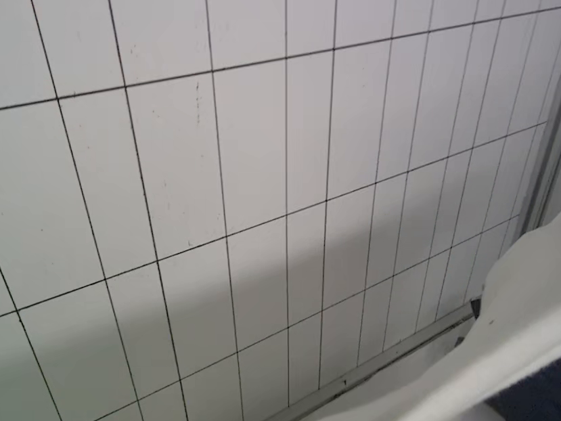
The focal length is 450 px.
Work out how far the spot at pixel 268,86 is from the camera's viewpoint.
18.2in
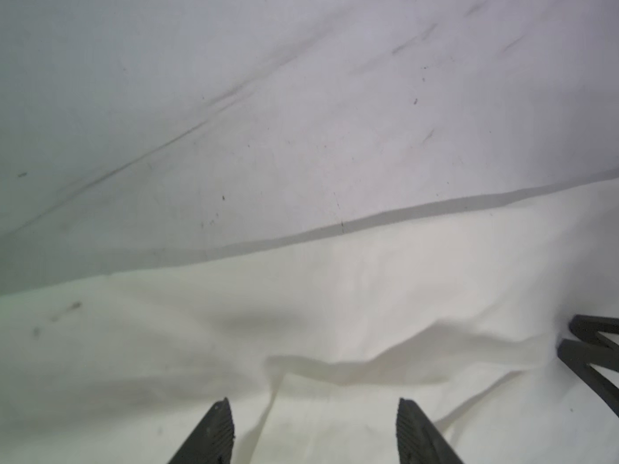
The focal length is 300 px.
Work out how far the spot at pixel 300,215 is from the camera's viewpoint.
6.1in
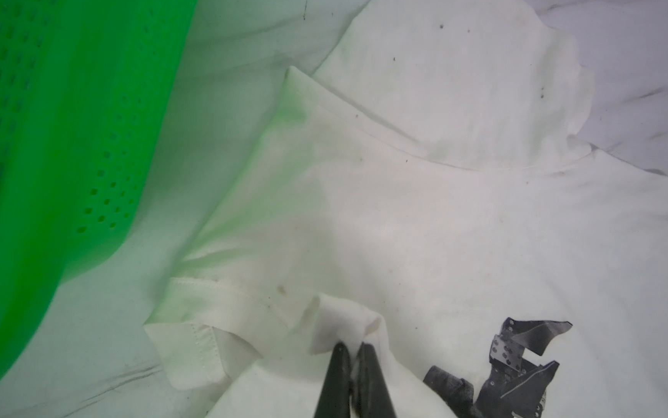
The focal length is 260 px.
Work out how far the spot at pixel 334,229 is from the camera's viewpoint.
6.9in
